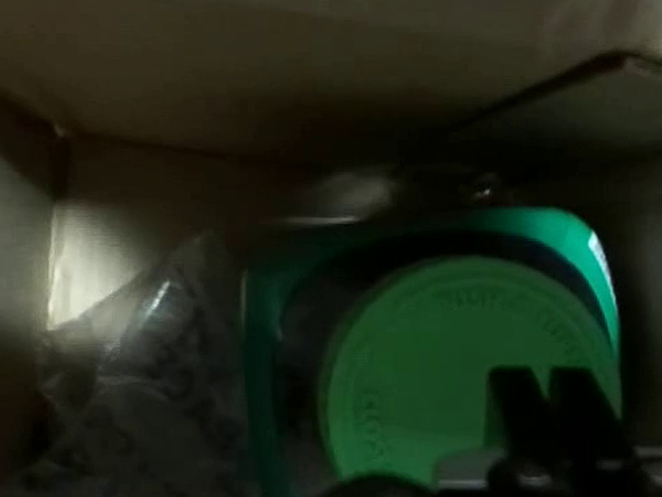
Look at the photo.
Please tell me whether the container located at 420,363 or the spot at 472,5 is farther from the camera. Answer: I'd go with the container located at 420,363.
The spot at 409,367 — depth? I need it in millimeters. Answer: It's 183 millimeters away.
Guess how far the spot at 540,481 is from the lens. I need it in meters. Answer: Maybe 0.123 meters.
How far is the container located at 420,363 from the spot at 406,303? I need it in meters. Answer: roughly 0.012 meters
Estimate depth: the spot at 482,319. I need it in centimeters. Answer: It's roughly 18.3 centimeters from the lens.
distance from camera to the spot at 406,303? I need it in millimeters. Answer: Its depth is about 183 millimeters.
